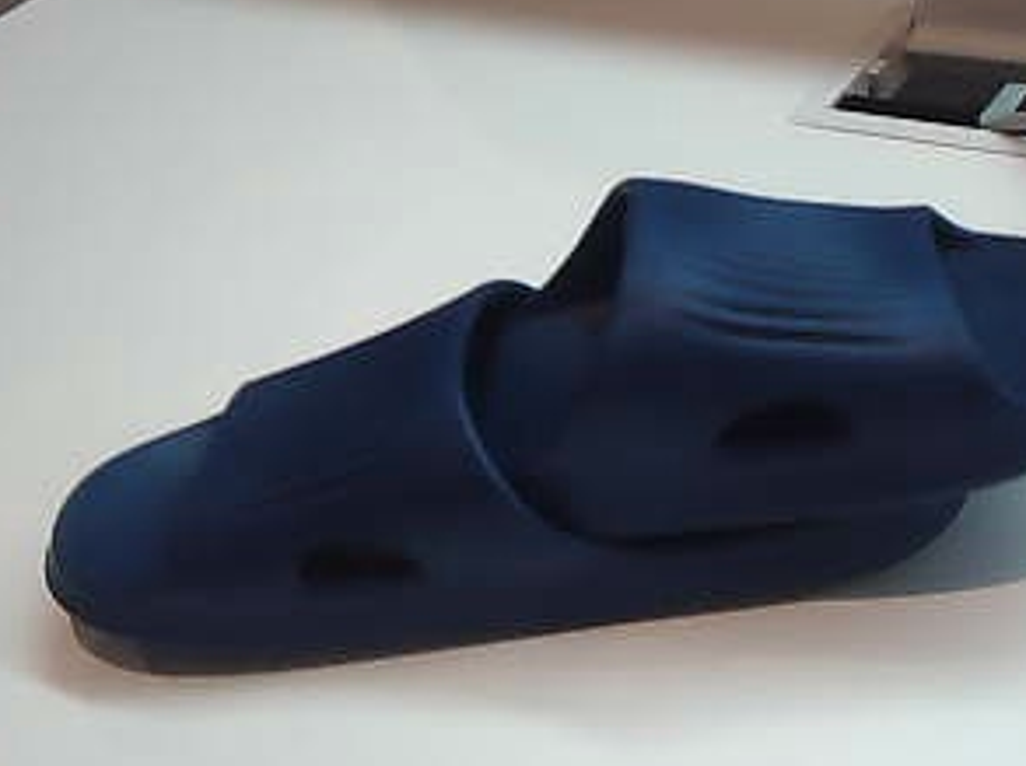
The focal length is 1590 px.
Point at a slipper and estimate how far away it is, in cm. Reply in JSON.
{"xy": [740, 362], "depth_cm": 41.2}
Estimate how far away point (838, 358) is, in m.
0.411
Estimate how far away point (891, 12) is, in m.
0.766
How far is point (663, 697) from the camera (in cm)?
45.0
